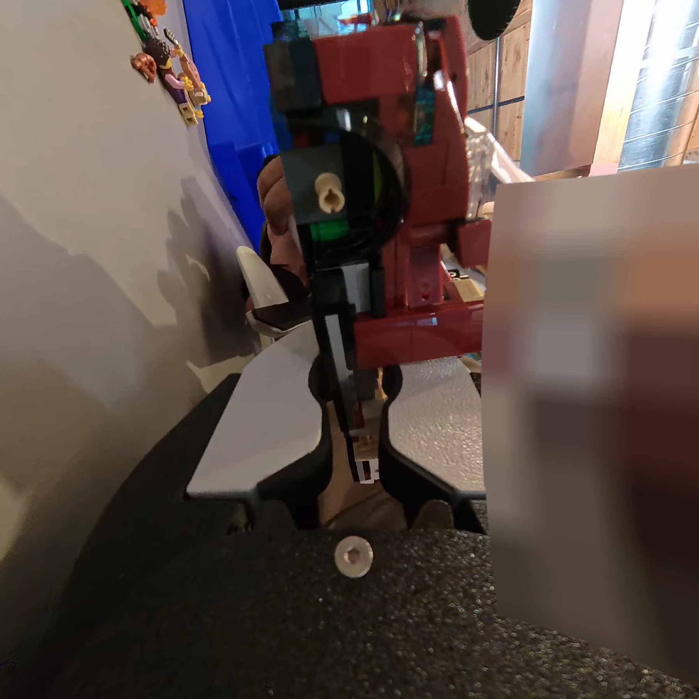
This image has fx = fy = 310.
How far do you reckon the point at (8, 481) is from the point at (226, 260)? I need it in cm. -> Measured in 3D, the distance from the point at (8, 481) to the point at (226, 260) is 22.7 centimeters.
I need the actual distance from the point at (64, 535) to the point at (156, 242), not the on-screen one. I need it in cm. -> The estimated distance from the point at (156, 242) to the point at (64, 535) is 12.1 centimeters.
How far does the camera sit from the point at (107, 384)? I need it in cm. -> The image puts the point at (107, 384) at a depth of 9.4 centimeters.
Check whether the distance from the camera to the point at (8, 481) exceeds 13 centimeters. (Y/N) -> N
